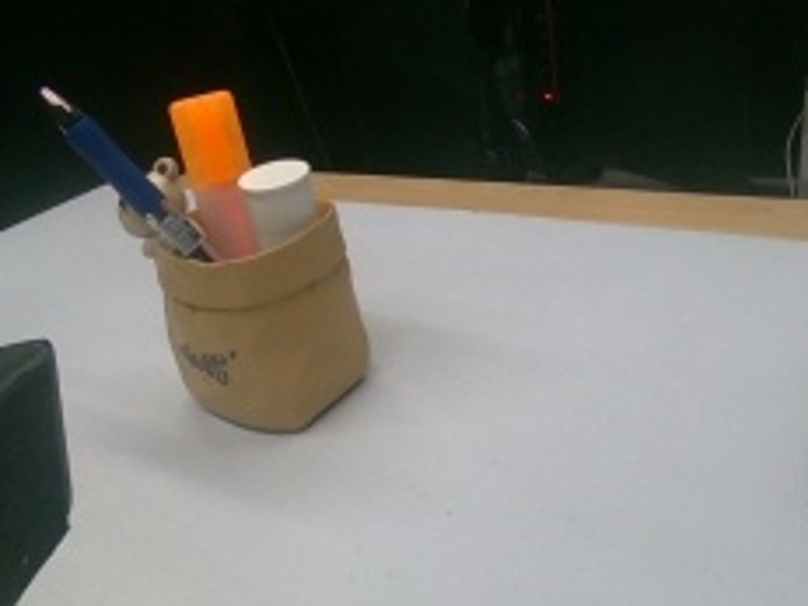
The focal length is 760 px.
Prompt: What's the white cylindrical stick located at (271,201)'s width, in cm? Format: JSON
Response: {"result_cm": 2.5}

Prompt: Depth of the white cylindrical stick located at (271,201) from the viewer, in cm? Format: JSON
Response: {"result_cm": 27.3}

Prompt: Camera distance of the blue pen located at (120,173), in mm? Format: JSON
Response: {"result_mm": 271}

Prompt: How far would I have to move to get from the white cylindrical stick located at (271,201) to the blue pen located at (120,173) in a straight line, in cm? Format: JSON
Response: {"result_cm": 5.4}

